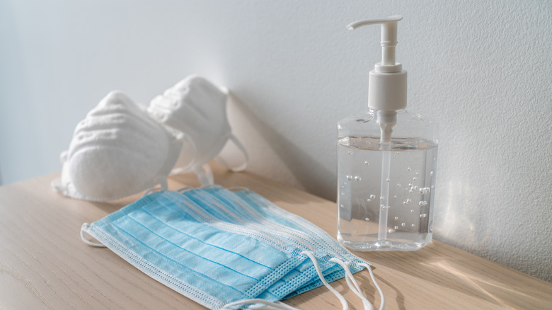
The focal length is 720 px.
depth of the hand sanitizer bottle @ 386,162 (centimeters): 50.9
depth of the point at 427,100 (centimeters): 53.2
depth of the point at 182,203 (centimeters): 57.8
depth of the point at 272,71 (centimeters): 64.2
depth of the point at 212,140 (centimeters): 66.1
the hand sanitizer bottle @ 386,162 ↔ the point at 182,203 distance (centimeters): 17.1
